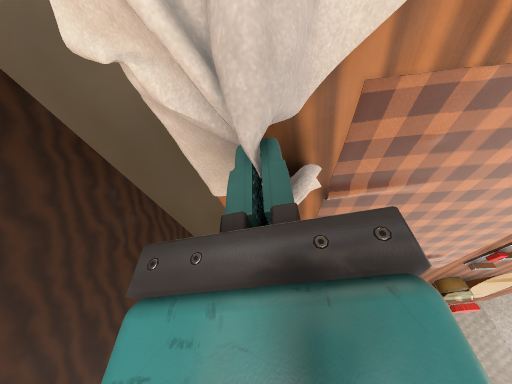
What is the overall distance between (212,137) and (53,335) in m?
0.255

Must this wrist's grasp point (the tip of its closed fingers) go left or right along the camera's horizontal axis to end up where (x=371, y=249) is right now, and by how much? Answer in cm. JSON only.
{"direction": "right", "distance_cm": 2.9}

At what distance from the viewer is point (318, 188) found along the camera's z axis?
25.5 centimetres

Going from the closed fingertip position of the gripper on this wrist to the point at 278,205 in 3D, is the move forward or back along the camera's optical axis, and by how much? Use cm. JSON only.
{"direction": "back", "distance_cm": 5.0}

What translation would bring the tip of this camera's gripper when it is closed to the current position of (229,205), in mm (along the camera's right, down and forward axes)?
(-17, 26, -41)

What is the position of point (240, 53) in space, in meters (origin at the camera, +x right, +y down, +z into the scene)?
(-0.006, -0.055, 0.076)

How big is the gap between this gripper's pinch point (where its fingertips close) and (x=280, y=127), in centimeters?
7.0

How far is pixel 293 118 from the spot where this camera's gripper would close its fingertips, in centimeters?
7.3

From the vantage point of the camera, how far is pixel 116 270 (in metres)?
0.268

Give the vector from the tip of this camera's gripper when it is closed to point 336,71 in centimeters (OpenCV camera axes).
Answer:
(5.7, -7.2, 1.7)

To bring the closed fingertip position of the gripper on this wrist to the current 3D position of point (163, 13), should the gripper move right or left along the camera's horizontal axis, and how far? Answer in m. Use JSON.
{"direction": "left", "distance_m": 0.042}

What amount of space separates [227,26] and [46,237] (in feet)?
0.878

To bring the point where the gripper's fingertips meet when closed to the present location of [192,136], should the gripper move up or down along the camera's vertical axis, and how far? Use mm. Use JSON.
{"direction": "up", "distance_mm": 27}

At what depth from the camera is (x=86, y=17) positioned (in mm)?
119

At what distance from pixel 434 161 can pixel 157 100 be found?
0.941 feet

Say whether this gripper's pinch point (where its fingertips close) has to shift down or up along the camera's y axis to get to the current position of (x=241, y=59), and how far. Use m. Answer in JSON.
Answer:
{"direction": "up", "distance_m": 0.033}

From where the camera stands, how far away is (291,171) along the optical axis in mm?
229

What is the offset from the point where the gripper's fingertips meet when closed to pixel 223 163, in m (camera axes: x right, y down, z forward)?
(-0.036, -0.008, 0.054)

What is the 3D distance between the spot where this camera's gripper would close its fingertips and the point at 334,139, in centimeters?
10.5

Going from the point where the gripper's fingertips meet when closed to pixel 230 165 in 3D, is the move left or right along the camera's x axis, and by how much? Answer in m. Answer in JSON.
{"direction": "left", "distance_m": 0.029}
